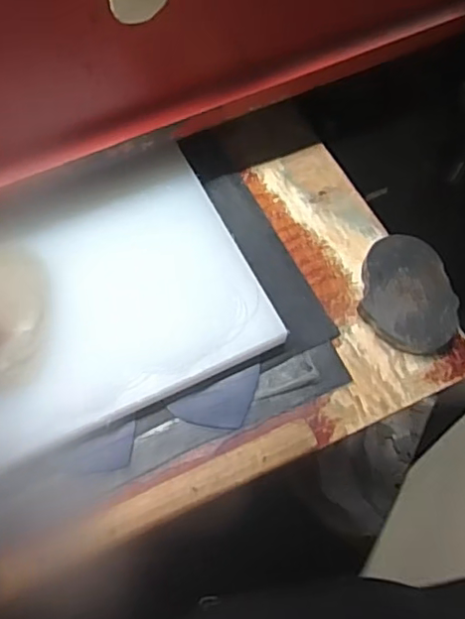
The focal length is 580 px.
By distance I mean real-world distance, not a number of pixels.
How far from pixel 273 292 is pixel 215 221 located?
0.340 ft

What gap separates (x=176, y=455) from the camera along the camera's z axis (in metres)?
0.572

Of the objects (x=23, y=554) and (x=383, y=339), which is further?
(x=383, y=339)

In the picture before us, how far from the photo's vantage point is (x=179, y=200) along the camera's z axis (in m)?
0.650

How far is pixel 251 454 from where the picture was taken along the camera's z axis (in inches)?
21.94

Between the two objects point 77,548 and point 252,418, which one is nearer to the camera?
point 77,548

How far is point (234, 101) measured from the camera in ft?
2.002

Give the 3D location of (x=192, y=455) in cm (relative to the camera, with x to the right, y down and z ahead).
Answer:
(-4.0, 14.0, 56.8)

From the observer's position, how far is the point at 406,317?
626 mm

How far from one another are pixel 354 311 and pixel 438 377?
0.106 meters

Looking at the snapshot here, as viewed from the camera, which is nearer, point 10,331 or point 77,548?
point 77,548

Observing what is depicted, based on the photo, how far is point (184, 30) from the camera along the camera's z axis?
1.778ft

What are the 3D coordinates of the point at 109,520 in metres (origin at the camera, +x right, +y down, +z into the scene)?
(-0.112, 0.191, 0.531)

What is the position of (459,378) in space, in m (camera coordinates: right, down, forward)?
(0.231, 0.069, 0.629)

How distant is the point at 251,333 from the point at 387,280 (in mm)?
165

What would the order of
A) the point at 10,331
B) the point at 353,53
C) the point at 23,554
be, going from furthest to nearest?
the point at 353,53
the point at 10,331
the point at 23,554

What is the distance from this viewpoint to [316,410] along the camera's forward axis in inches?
23.82

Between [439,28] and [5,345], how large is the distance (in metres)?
0.599

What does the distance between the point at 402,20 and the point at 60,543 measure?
0.630 m

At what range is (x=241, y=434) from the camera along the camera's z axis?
58.1 cm

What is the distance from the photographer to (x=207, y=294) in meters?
0.608

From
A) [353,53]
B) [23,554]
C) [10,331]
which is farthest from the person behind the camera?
[353,53]

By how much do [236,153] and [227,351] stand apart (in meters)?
0.272
